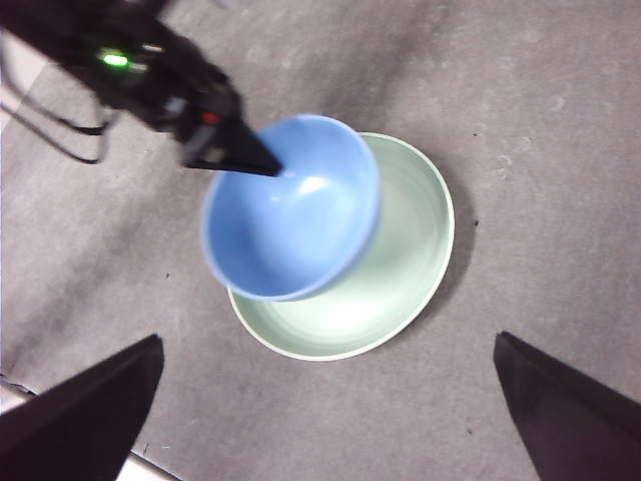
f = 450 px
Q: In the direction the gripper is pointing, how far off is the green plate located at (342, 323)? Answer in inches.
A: 8.0 inches.
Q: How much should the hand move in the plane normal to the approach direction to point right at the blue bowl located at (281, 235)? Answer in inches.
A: Aligning the claw with the blue bowl located at (281, 235) in the gripper frame takes 1.5 inches to the left and 2.4 inches down.
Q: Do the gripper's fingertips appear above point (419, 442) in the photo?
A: Yes.
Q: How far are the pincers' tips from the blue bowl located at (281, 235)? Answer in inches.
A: Around 10.1 inches to the blue bowl.
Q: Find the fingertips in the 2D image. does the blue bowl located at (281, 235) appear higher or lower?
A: In the 2D image, the blue bowl located at (281, 235) appears higher than the fingertips.
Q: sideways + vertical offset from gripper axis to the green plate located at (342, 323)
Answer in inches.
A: Move 0.4 inches to the right and 4.6 inches down.
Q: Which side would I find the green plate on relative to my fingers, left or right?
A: Confirmed: right.
